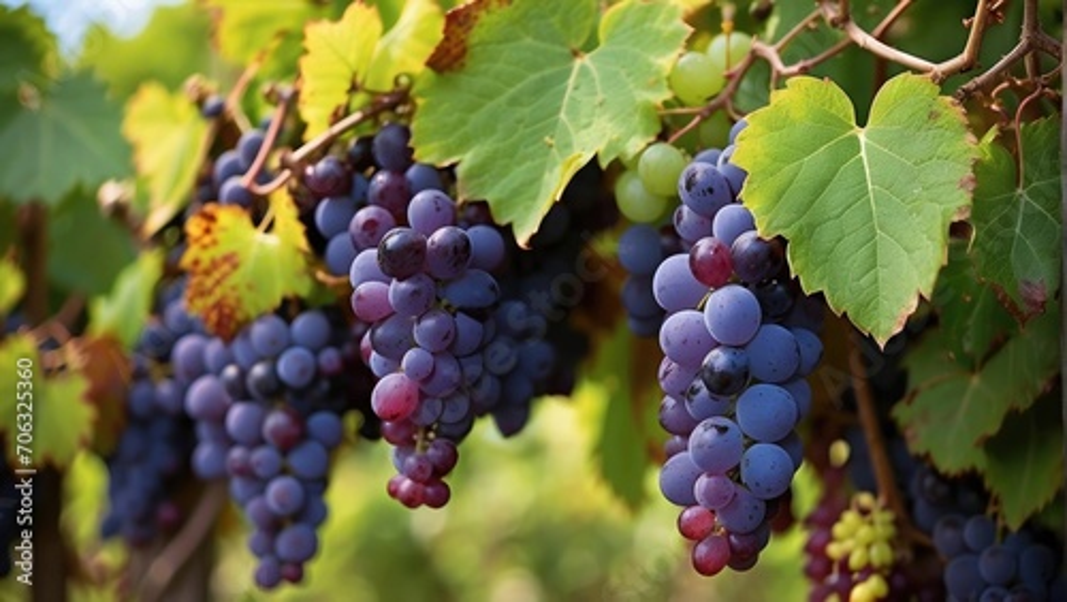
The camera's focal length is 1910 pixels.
Q1. So is the bunch of dark purple grapes at column 730, row 366 further from the camera than 0.35 m, would you say? (Y/N)
A1. Y

Q2. How far away from the viewer does the grape leaf at column 861, row 191 sit, in metres? Round it.
A2. 0.69

Q3. Estimate the distance that separates the bunch of dark purple grapes at column 730, row 366 and the grape leaf at column 861, row 191. [metres] Round it.
A3. 0.08

Q4. Which of the spot at pixel column 758, row 246 and the spot at pixel column 517, row 314 is at the greater distance from the camera?
A4. spot at pixel column 517, row 314

Q5. Give me the direct distance from the spot at pixel column 596, row 43 to the spot at pixel column 758, row 246. [metres] Round it.
A5. 0.15

